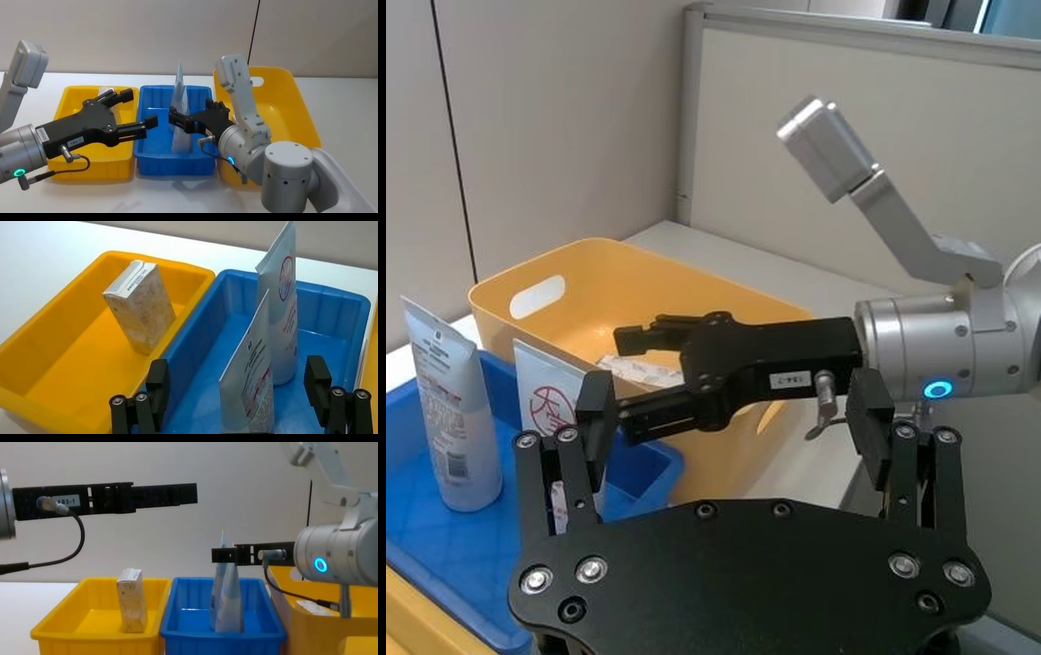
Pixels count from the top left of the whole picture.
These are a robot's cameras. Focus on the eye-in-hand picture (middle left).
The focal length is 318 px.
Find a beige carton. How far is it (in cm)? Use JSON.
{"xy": [137, 305], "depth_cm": 34.5}
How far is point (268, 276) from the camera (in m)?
0.230
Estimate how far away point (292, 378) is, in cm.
37.1
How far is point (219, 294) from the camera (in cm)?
39.6
